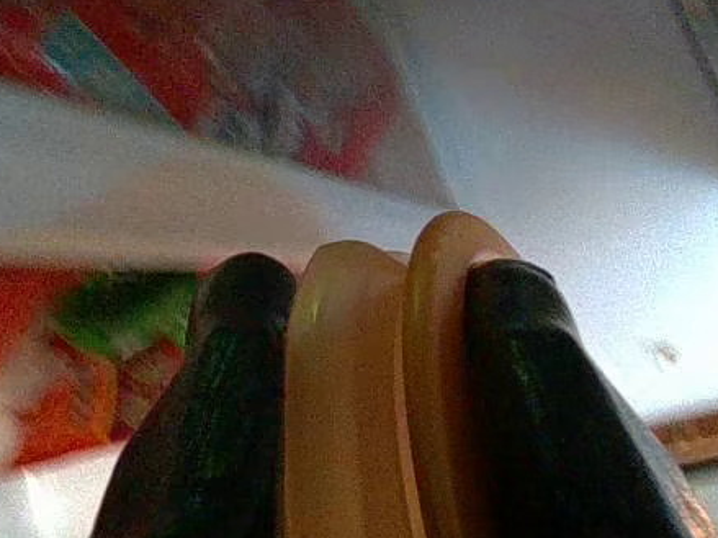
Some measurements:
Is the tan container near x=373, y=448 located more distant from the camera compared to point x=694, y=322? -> Nope
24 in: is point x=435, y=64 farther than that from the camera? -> Nope
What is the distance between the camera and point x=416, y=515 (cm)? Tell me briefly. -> The z-distance from the camera to point x=416, y=515 is 6.7 cm.
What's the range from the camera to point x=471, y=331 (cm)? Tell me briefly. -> The z-distance from the camera to point x=471, y=331 is 7.9 cm.
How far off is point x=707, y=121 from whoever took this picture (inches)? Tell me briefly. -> Measured from the camera, point x=707, y=121 is 13.9 in away.
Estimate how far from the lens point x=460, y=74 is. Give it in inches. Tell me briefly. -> Looking through the camera, point x=460, y=74 is about 15.7 in away.
